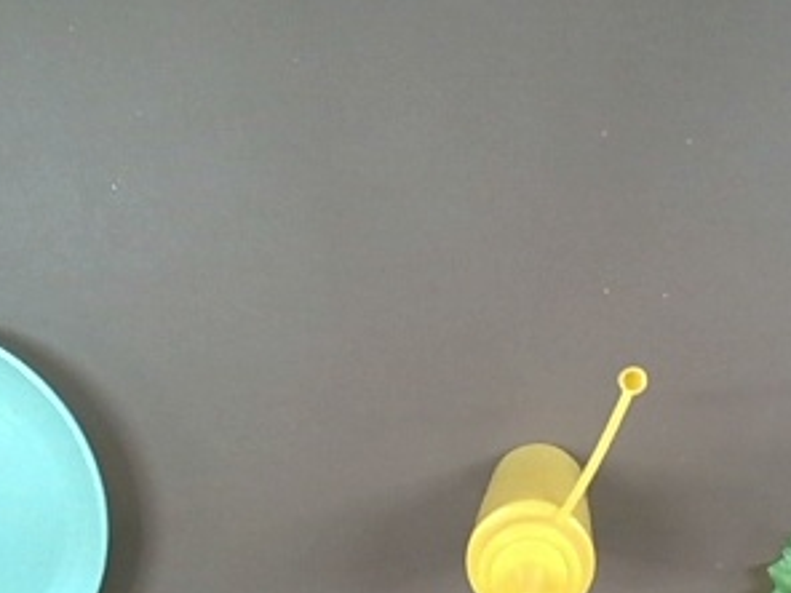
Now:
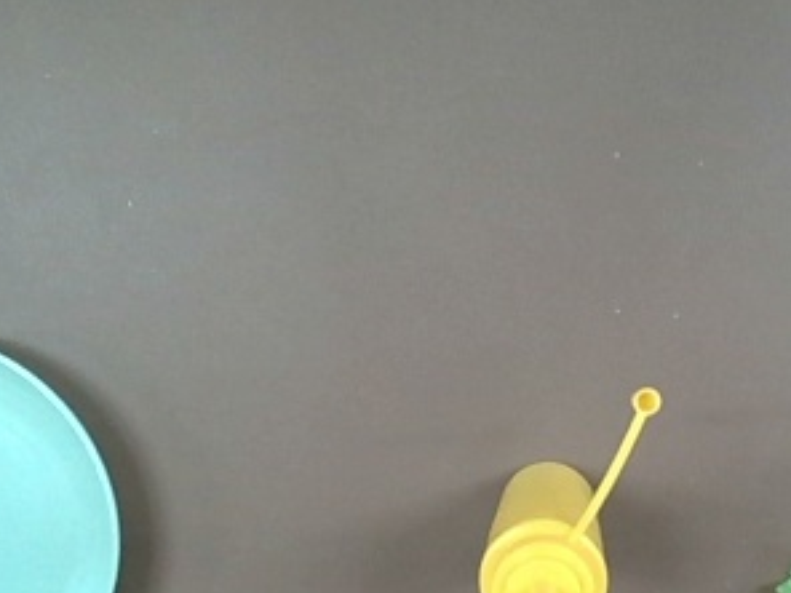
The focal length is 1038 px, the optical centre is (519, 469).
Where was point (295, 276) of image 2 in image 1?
[281, 258]
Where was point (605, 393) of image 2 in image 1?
[594, 373]
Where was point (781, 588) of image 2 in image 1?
[773, 569]
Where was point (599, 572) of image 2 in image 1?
[586, 553]
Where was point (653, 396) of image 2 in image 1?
[639, 375]
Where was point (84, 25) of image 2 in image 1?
[65, 5]
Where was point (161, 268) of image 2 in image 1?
[146, 251]
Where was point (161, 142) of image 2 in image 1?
[144, 124]
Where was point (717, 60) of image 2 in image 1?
[704, 35]
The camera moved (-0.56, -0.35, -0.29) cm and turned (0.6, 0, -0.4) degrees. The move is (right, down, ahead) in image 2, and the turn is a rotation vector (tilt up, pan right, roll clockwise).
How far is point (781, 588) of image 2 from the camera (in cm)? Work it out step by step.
Same point in image 1: (773, 569)
Lens distortion: small
Corrected for the turn = (773, 569) rotated by (-0.6, 0, 0.4) degrees = (773, 582)
Shift in x = 773 - 781 = -8 px, too small to triangulate
Depth ~ 51.6 cm
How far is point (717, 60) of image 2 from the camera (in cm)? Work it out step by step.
Same point in image 1: (704, 35)
Lens distortion: small
Corrected for the turn = (704, 35) rotated by (-0.6, 0, 0.4) degrees = (706, 49)
Shift in x = 706 - 717 = -11 px
Pixels from centre = 706 - 519 = 187 px
Depth = (focal length * move right - pixels from centre * move ahead) / shift = (1038 * (-0.56) - 187 * (-0.29)) / (-11) = (-581.28 - (-54.23)) / (-11) = -527.05 / (-11) = 47.9 cm
